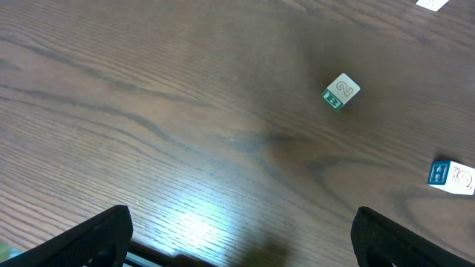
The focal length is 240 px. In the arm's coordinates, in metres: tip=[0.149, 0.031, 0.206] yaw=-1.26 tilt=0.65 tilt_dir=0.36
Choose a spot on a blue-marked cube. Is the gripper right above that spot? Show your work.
Blue-marked cube: at (451, 176)
Spot straight below the gripper: (244, 192)
Gap right in the picture ~ 0.233 m
Gap up in the picture ~ 0.021 m
Picture right, in the arm's axes = (cos(yaw), sin(yaw)) = (cos(-1.26), sin(-1.26)) = (0.306, -0.952)
Picture up, in the arm's axes = (-sin(yaw), cos(yaw)) = (0.952, 0.306)
Move = gap right * picture right + gap up * picture up = 0.233 * (0.306, -0.952) + 0.021 * (0.952, 0.306) = (0.091, -0.215) m
Target = tip + move = (0.149, 0.031) + (0.091, -0.215) = (0.240, -0.184) m
Length of the move = sqrt(0.091**2 + (-0.215)**2) = 0.233 m
Lined up (within 0.02 m)? 0.233 >= 0.02, so no
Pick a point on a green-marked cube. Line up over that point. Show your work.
Green-marked cube: at (341, 92)
Spot straight below the gripper: (244, 192)
Gap right in the picture ~ 0.119 m
Gap up in the picture ~ 0.122 m
Picture right, in the arm's axes = (cos(yaw), sin(yaw)) = (cos(-1.26), sin(-1.26)) = (0.306, -0.952)
Picture up, in the arm's axes = (-sin(yaw), cos(yaw)) = (0.952, 0.306)
Move = gap right * picture right + gap up * picture up = 0.119 * (0.306, -0.952) + 0.122 * (0.952, 0.306) = (0.153, -0.076) m
Target = tip + move = (0.149, 0.031) + (0.153, -0.076) = (0.302, -0.045) m
Length of the move = sqrt(0.153**2 + (-0.076)**2) = 0.171 m
Lined up before the move (within 0.02 m)? 0.171 >= 0.02, so no
